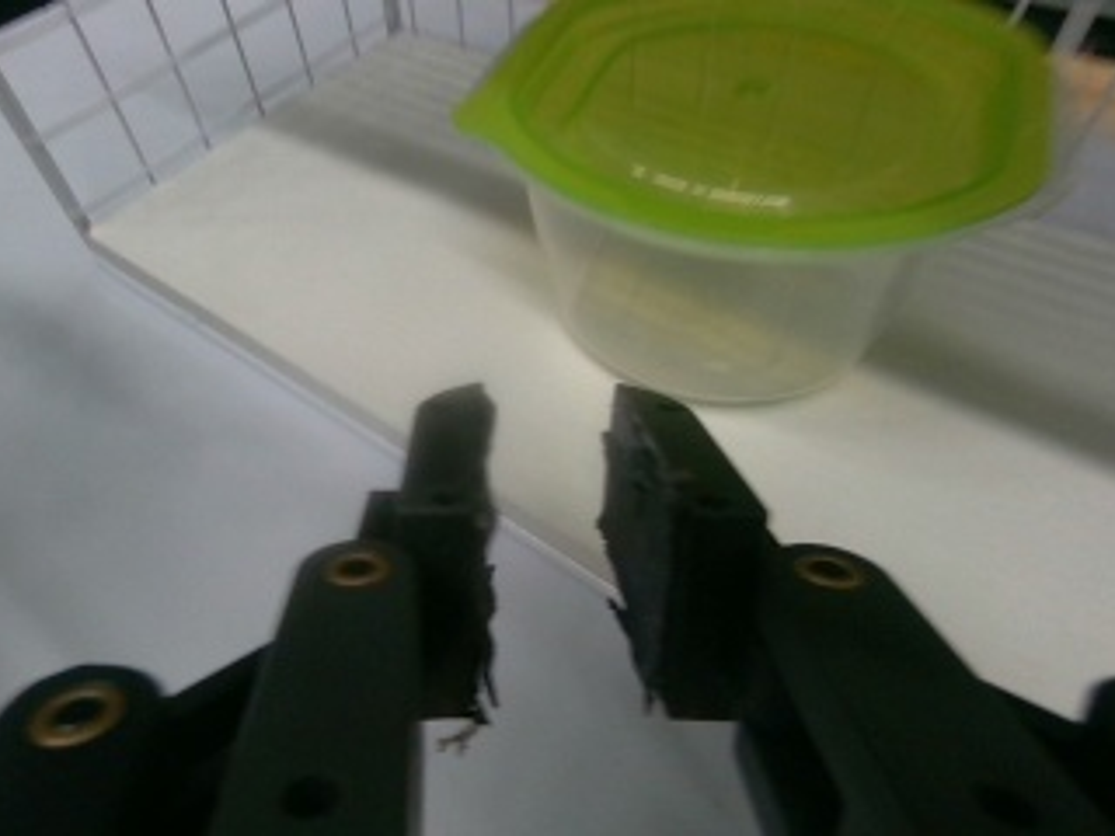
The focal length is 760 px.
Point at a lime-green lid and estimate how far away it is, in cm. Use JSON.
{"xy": [646, 74], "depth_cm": 16.2}
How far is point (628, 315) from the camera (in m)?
0.160
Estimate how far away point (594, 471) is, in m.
0.169
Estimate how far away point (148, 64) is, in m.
0.343
